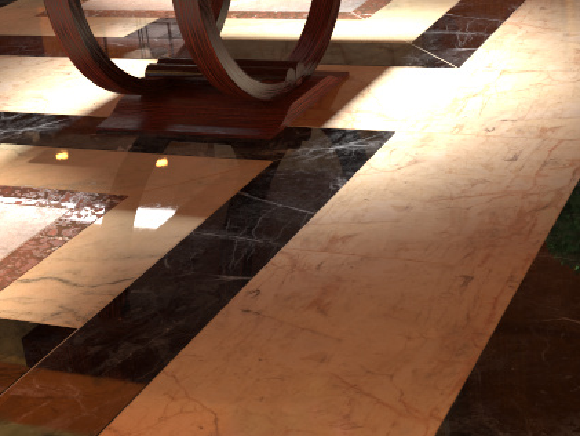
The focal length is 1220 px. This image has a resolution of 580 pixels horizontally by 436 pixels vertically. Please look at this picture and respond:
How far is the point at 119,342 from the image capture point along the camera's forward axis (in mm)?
2193

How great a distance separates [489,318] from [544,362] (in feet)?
0.55

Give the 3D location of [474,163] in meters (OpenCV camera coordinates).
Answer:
(0.42, -0.12, 2.75)

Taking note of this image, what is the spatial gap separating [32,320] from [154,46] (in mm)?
1828

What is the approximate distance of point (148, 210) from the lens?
2722mm

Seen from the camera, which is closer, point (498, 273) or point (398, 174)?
point (498, 273)

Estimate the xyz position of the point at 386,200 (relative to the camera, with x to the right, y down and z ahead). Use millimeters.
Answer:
(206, -37, 2617)

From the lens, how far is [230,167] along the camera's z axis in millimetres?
2900

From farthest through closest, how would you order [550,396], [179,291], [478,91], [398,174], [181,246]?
1. [478,91]
2. [398,174]
3. [181,246]
4. [179,291]
5. [550,396]

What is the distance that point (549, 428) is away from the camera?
180 centimetres

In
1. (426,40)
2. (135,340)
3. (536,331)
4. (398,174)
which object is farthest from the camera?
(426,40)

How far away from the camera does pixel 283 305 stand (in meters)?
2.24

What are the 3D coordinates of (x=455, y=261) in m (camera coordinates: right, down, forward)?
(0.31, 0.08, 2.32)

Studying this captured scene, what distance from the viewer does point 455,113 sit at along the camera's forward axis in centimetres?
306

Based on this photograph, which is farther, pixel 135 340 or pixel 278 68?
pixel 278 68

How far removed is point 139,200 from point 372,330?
0.84 metres

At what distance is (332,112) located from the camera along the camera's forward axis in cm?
318

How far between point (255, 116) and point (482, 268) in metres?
1.03

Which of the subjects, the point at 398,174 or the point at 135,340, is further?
the point at 398,174

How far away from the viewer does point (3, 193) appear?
9.57 ft

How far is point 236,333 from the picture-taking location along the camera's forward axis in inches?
85.6

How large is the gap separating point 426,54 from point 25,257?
4.83 feet

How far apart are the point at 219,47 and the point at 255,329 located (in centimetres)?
90
